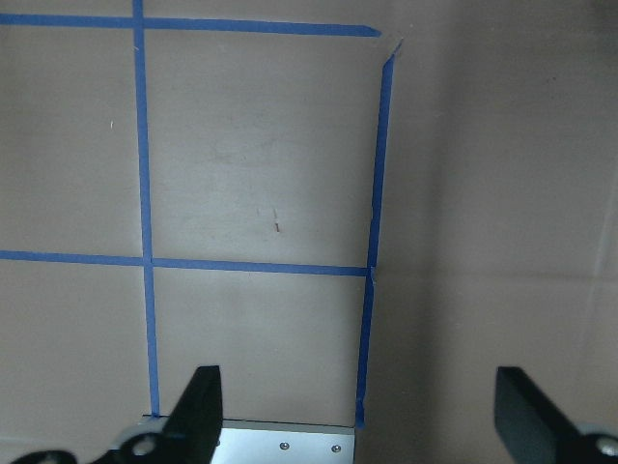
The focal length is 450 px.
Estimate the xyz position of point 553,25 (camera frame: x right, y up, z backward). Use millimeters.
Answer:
(221, 192, -419)

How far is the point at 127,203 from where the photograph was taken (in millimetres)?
464

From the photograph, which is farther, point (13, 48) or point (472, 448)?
point (472, 448)

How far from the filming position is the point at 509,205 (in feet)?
1.509

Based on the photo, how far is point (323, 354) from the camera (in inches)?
19.76

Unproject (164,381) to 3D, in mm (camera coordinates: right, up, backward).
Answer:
(-174, -171, -513)

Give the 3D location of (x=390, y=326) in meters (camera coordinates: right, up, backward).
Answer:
(0.080, -0.104, -0.493)

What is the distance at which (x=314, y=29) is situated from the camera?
421 mm

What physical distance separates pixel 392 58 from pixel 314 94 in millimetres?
81

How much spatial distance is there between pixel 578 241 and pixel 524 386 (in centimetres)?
41.3

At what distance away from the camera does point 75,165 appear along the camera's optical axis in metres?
0.455

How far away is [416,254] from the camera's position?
0.473m

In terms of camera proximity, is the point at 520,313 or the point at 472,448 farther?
the point at 472,448

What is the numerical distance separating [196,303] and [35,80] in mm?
271

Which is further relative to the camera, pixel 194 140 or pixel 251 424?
pixel 251 424

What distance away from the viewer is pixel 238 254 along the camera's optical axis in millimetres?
476

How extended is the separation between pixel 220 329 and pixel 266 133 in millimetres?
217

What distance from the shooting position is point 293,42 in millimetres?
425

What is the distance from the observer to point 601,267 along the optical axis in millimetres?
474

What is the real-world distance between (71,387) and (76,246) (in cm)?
17.2

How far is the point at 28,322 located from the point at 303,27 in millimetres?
430
